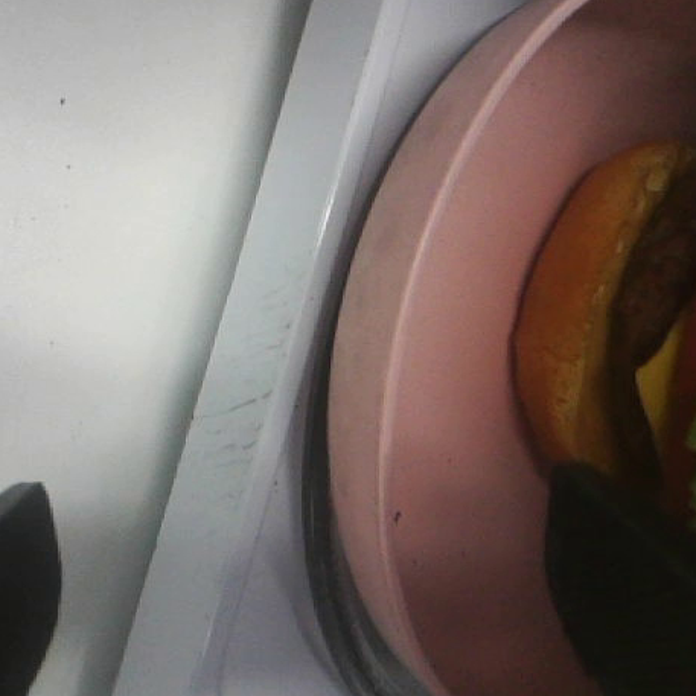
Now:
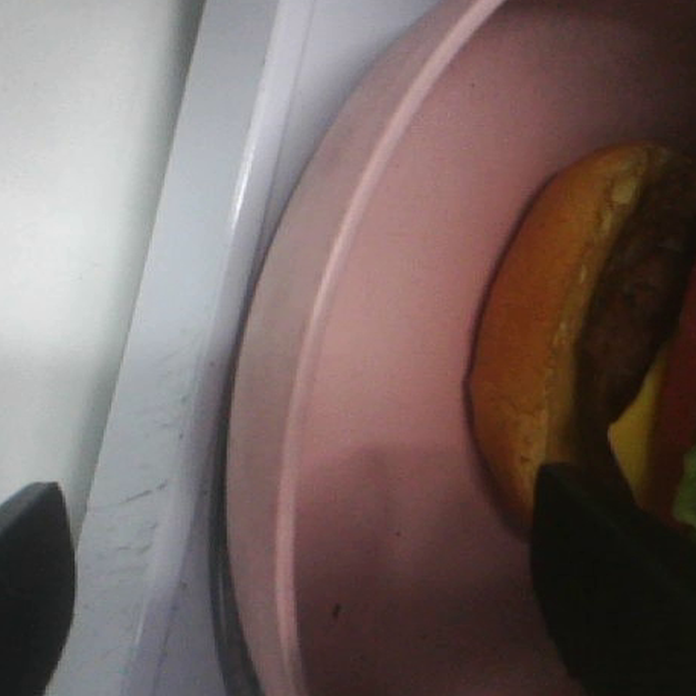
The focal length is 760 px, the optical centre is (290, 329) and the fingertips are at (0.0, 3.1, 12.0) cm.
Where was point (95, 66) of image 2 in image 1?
[214, 50]
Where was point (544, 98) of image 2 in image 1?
[593, 98]
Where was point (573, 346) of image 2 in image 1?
[608, 306]
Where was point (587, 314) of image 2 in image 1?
[621, 279]
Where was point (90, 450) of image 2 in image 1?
[196, 371]
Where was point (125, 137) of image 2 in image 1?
[233, 114]
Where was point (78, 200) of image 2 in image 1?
[194, 163]
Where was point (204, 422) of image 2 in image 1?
[303, 345]
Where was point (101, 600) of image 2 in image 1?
[208, 489]
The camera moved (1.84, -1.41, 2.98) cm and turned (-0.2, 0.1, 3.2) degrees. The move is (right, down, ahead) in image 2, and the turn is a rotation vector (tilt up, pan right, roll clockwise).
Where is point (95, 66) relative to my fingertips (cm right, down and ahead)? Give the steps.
Match in image 1: (214, 50)
Lens distortion: small
Without the rotation = (214, 50) rotated by (0.2, -0.1, -3.2) degrees = (197, 52)
Shift in x = 197 − 95 = 102 px
Pixels from centre = 197 − 290 = -93 px
Depth = (focal length × move right − pixels from centre × move ahead) ÷ shift = (760 × 1.84 − (-93) × 2.98) ÷ 102 = (1398.4 − (-277.14)) ÷ 102 = 1675.54 ÷ 102 = 16.4 cm
Right of the camera = (x − centre x) × depth ÷ focal length = (95 − 290) × 16.4 ÷ 760 = -4.2 cm
Down from the camera = (y − centre y) × depth ÷ focal length = (66 − 329) × 16.4 ÷ 760 = -5.7 cm
From the fingertips = (right, down, depth) − fingertips = (-4.2, -5.7, 16.4) − (0.0, 3.1, 12.0) = (-4.2, -8.8, 4.4) cm
Between the fingers? no
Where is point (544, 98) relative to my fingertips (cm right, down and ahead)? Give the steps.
Match in image 1: (593, 98)
Lens distortion: small
Without the rotation = (593, 98) rotated by (0.2, -0.1, -3.2) degrees = (578, 79)
Shift in x = 578 − 544 = 34 px
Pixels from centre = 578 − 290 = 288 px
Depth = (focal length × move right − pixels from centre × move ahead) ÷ shift = (760 × 1.84 − 288 × 2.98) ÷ 34 = (1398.4 − 858.24) ÷ 34 = 540.16 ÷ 34 = 15.9 cm
Right of the camera = (x − centre x) × depth ÷ focal length = (544 − 290) × 15.9 ÷ 760 = 5.3 cm
Down from the camera = (y − centre y) × depth ÷ focal length = (98 − 329) × 15.9 ÷ 760 = -4.8 cm
From the fingertips = (right, down, depth) − fingertips = (5.3, -4.8, 15.9) − (0.0, 3.1, 12.0) = (5.3, -7.9, 3.9) cm
Between the fingers? no
